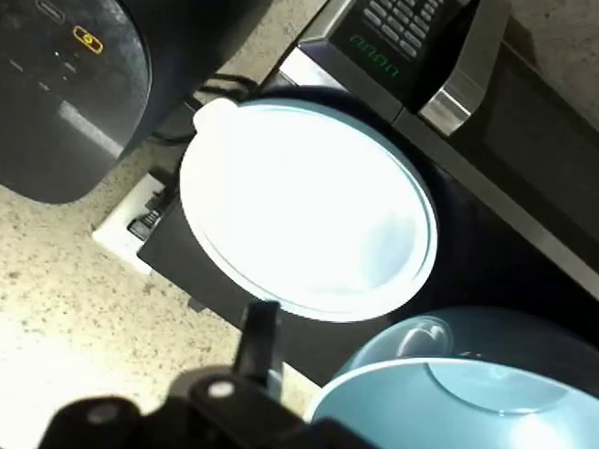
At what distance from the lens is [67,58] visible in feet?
1.825

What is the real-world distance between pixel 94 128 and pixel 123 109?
0.128ft

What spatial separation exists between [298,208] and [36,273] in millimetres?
454

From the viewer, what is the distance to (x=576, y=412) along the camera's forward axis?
21.28 inches

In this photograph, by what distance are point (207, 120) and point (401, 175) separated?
0.163 meters

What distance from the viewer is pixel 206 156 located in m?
0.582

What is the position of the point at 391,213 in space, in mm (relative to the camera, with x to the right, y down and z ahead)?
(77, -9, 559)

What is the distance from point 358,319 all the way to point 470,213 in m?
0.151

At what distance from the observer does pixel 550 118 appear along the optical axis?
2.167ft

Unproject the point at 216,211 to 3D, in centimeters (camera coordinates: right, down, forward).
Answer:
(-7.4, -1.1, 61.2)

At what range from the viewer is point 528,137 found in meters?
0.607

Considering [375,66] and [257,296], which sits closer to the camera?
[375,66]

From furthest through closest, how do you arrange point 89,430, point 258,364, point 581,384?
point 581,384, point 258,364, point 89,430

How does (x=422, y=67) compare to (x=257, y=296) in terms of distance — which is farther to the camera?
(x=257, y=296)

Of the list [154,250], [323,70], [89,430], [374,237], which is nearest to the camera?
[89,430]

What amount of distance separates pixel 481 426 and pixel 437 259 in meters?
0.163

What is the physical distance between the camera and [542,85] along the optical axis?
699 millimetres

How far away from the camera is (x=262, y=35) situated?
78.0 centimetres

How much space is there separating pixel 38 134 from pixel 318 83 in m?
0.269

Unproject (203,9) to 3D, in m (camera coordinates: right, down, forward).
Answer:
(-0.083, -0.186, 0.600)

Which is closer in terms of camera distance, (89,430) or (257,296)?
(89,430)

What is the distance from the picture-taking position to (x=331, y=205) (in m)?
0.582

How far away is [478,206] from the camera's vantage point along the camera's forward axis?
52.5cm
